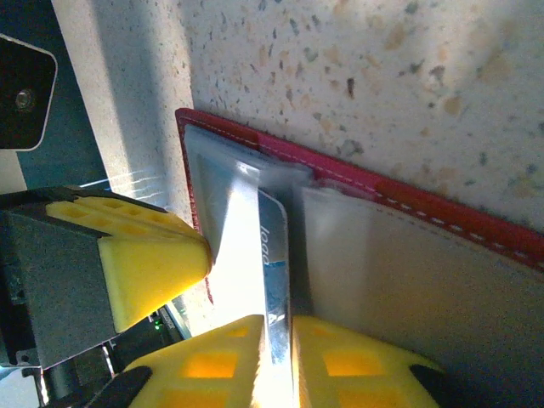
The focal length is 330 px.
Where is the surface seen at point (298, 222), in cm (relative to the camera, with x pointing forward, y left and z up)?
(8.1, -0.6, -0.4)

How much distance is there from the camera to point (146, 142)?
22.5cm

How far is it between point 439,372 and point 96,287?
10.5 centimetres

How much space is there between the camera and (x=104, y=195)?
0.156 m

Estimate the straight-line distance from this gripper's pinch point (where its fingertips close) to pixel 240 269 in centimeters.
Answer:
3.1

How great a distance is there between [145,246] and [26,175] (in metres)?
0.576

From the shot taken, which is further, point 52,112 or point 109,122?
point 52,112

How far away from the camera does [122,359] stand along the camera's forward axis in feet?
1.265

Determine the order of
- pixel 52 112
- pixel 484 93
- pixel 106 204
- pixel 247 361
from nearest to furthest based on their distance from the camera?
1. pixel 484 93
2. pixel 247 361
3. pixel 106 204
4. pixel 52 112

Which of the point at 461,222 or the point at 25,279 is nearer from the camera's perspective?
the point at 461,222

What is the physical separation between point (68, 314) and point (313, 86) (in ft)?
0.366

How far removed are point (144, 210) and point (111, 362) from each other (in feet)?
1.040

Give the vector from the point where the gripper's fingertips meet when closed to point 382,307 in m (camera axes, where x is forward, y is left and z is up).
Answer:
(-0.022, -0.022, 0.013)

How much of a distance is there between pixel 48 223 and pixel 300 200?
0.088 metres

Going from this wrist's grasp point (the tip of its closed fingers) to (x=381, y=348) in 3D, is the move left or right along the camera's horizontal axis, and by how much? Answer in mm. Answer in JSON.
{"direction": "right", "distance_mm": 21}

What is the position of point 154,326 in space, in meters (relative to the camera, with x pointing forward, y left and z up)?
(0.418, 0.150, -0.151)

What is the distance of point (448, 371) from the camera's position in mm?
64

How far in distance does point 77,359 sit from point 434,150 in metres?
0.433

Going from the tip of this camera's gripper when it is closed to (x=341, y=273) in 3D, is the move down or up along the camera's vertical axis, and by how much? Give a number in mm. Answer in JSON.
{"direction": "up", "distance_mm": 20}

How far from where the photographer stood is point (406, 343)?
0.229ft

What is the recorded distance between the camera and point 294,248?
0.281ft

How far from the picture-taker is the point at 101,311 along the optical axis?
0.375 feet

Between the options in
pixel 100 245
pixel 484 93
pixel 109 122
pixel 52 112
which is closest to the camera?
pixel 484 93

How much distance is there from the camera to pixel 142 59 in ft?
0.571

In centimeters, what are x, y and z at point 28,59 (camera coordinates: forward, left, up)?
(13.0, 9.7, 5.8)

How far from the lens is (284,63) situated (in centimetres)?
7.8

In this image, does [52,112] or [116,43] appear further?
[52,112]
